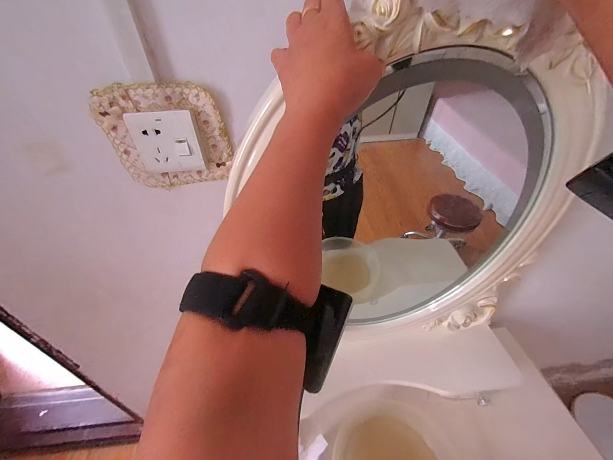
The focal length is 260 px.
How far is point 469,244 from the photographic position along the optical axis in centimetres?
184.5

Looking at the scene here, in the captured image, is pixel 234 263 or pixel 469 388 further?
pixel 469 388

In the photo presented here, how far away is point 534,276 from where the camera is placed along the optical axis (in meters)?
1.452

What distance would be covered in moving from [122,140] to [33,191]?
0.315 meters

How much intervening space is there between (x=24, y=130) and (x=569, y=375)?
2300mm

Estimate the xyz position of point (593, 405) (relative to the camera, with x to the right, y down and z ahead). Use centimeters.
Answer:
(146.6, 89.3, 131.9)

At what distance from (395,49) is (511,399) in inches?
33.99

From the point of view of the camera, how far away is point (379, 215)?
221.4 cm

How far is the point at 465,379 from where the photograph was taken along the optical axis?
2.249 feet

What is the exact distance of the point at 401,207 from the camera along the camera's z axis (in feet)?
7.131

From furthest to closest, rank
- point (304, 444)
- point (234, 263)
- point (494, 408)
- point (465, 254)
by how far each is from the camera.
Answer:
point (465, 254) → point (494, 408) → point (304, 444) → point (234, 263)

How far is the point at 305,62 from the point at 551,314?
1.947 meters

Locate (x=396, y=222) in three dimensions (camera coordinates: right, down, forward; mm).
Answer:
(746, -62, 2153)

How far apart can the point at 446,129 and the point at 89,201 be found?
265.2 cm

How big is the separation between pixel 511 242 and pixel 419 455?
0.518 m

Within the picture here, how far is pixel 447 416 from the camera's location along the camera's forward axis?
640 millimetres

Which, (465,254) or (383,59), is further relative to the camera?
(465,254)

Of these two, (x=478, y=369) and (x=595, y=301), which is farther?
(x=595, y=301)

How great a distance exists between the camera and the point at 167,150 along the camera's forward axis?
37.1cm

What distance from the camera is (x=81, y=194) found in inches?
23.05

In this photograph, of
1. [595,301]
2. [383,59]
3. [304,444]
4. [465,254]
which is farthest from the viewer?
[465,254]

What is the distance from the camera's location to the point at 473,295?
0.581 meters

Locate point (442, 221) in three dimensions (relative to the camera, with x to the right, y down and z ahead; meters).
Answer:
(0.844, -0.053, 1.605)
